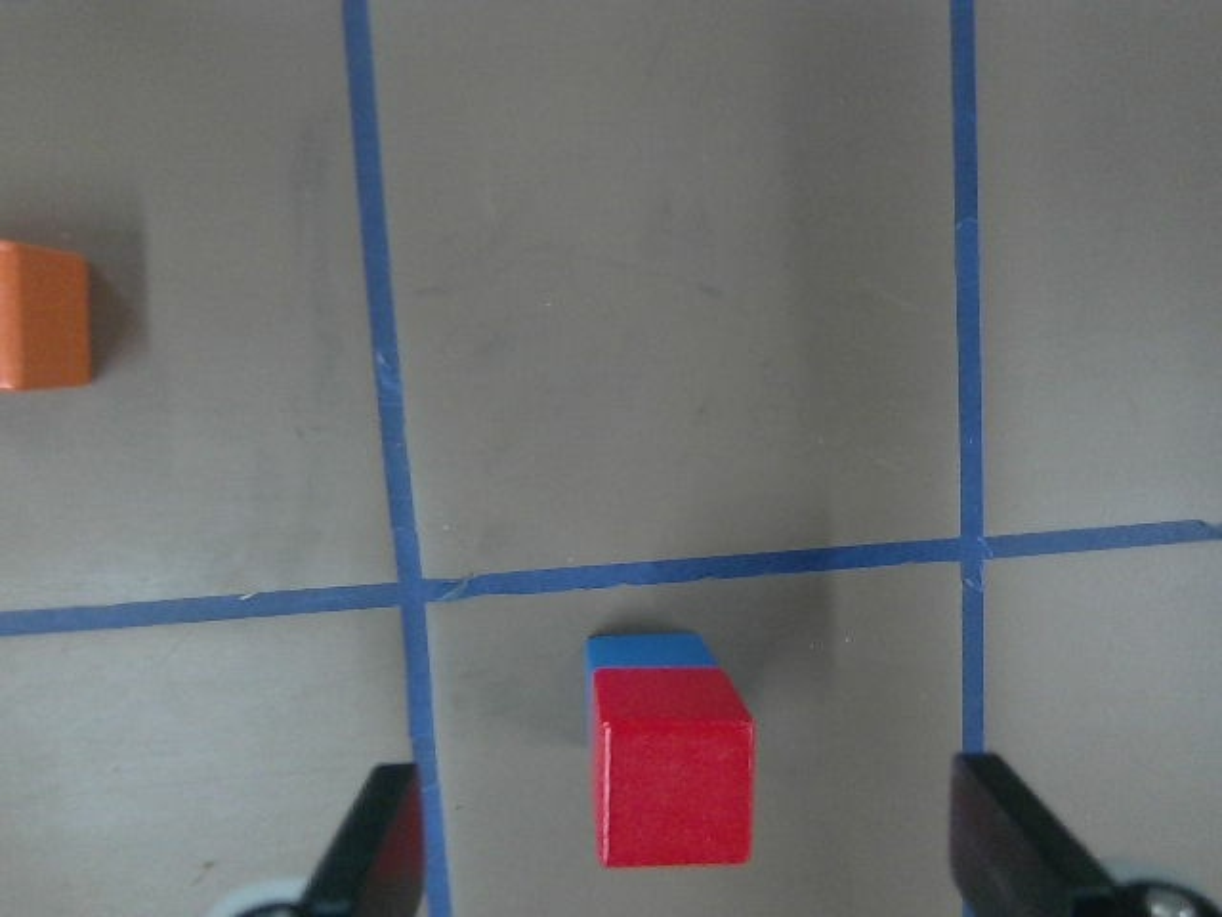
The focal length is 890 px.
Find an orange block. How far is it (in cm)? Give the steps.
Pixel: (44, 281)
Endpoints: (45, 249), (45, 386)
Size in pixels = 386 - 249 = 137 px
Actual size: about 4.8 cm
Depth = focal length * actual size / size in pixels = 890 * 4.8 / 137 = 31.2 cm
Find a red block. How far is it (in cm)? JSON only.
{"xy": [673, 726], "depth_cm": 27.0}
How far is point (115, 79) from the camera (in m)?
0.329
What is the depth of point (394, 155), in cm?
34.1
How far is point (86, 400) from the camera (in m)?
0.343
